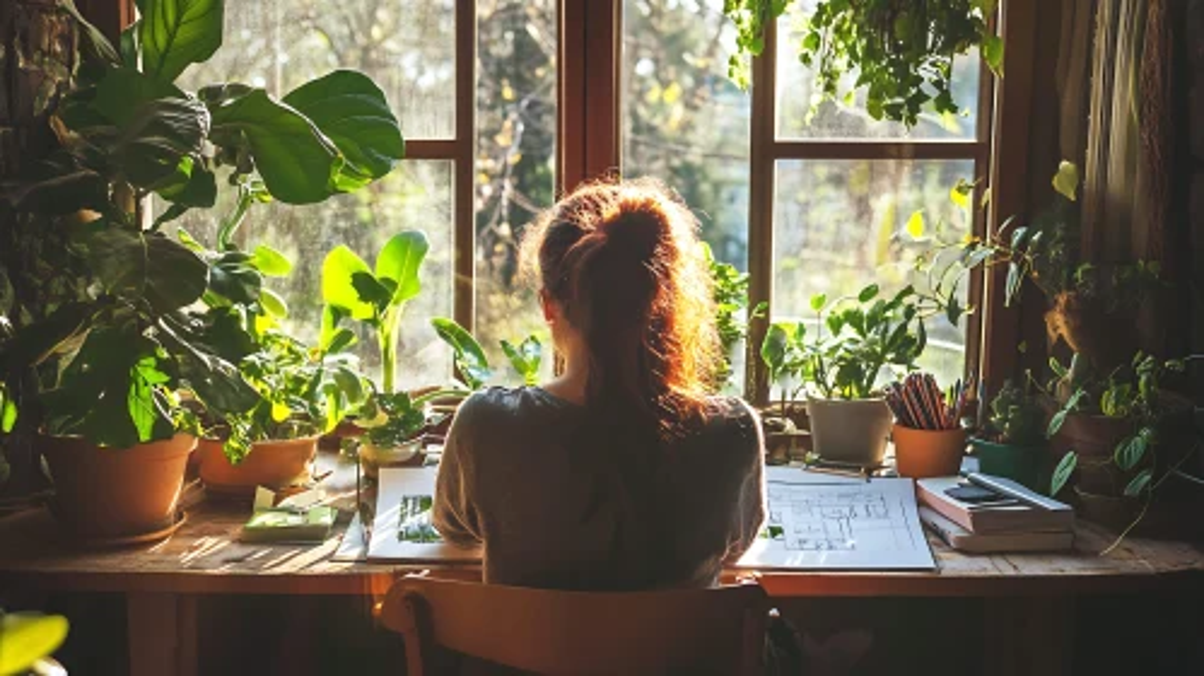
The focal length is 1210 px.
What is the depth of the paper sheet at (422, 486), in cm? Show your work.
Endpoints: (365, 552), (482, 552)
Real size ≈ 19.6 cm
Size in the image = 482 - 365 = 117 px
Depth = focal length × real size / size in the image = 1210 × 19.6 / 117 = 202.7 cm
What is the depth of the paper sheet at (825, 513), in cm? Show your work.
Endpoints: (739, 560), (937, 566)
Real size ≈ 33.5 cm
Size in the image = √((937 - 739)² + (566 - 560)²) = 198 px
Depth = focal length × real size / size in the image = 1210 × 33.5 / 198 = 204.7 cm
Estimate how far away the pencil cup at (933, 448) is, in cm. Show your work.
Endpoints: (894, 451), (964, 451)
Real size ≈ 13.1 cm
Size in the image = 964 - 894 = 70 px
Depth = focal length × real size / size in the image = 1210 × 13.1 / 70 = 226.4 cm
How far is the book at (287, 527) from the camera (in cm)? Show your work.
Endpoints: (243, 525), (333, 525)
Real size ≈ 14.8 cm
Size in the image = 333 - 243 = 90 px
Depth = focal length × real size / size in the image = 1210 × 14.8 / 90 = 199.0 cm
